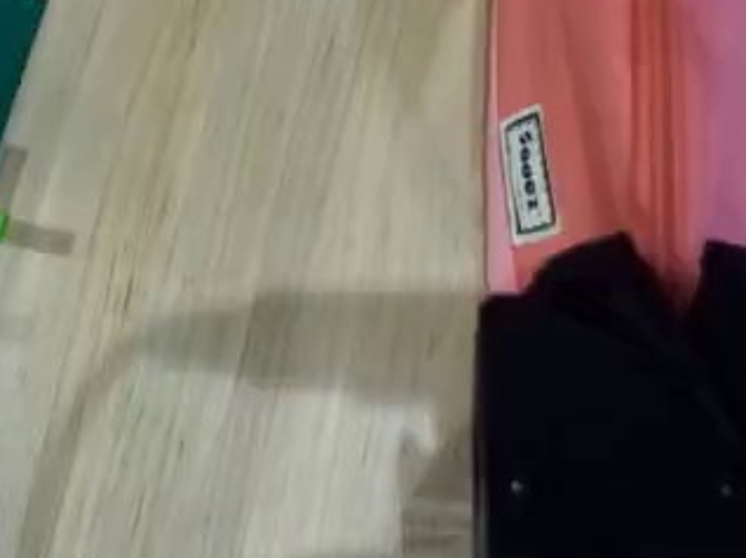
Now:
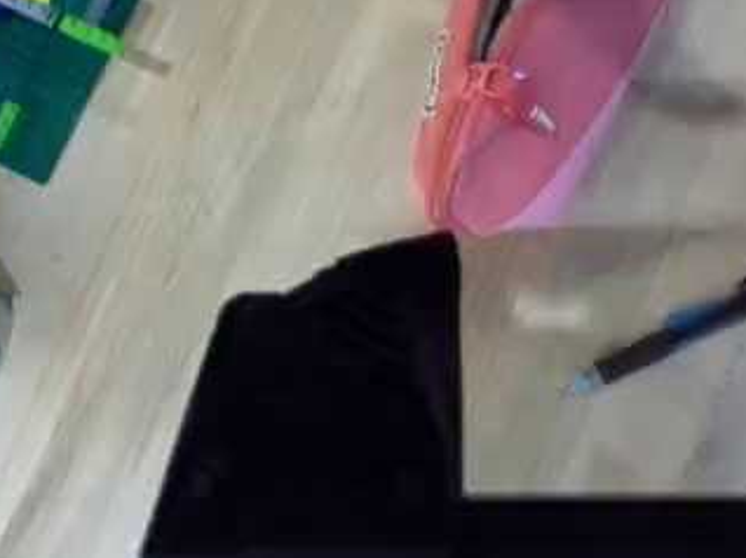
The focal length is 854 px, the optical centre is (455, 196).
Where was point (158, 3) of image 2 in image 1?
[33, 146]
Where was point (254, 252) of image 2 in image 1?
[271, 501]
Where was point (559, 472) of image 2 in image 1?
out of view
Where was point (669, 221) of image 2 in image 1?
out of view
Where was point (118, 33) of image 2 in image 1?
out of view
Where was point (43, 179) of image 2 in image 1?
out of view
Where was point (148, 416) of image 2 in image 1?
out of view
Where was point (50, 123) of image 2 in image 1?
out of view
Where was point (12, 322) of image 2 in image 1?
out of view
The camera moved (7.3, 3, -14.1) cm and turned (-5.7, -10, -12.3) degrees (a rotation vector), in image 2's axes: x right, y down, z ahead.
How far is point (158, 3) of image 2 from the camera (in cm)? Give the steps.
In image 1: (33, 146)
Lens distortion: small
With the camera's turn undone = (33, 146) rotated by (5.7, 10, 12.3) degrees = (227, -3)
Disparity in x = 227 - 158 = 69 px
Pixels from centre = 227 - 455 = -228 px
Depth = (focal length × move right - pixels from centre × move ahead) / disparity = (854 × 7.3 - (-228) × (-14.1)) / 69 = (6234.2 - 3214.8) / 69 = 3019.4 / 69 = 43.8 cm
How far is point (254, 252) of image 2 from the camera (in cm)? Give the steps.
In image 1: (271, 501)
Lens distortion: small
With the camera's turn undone = (271, 501) rotated by (5.7, 10, 12.3) degrees = (376, 374)
Disparity in x = 376 - 254 = 122 px
Pixels from centre = 376 - 455 = -79 px
Depth = (focal length × move right - pixels from centre × move ahead) / disparity = (854 × 7.3 - (-79) × (-14.1)) / 122 = (6234.2 - 1113.9) / 122 = 5120.3 / 122 = 42.0 cm
